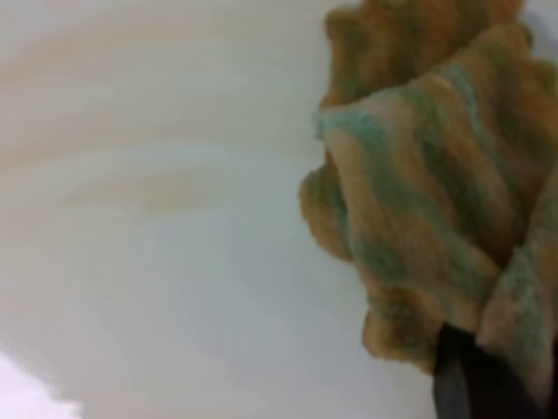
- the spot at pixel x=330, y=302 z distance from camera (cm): 16.3
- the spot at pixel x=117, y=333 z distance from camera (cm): 17.5
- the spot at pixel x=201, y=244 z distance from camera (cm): 16.7
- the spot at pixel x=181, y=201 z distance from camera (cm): 16.6
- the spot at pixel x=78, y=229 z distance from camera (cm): 17.3
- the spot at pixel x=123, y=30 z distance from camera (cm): 16.3
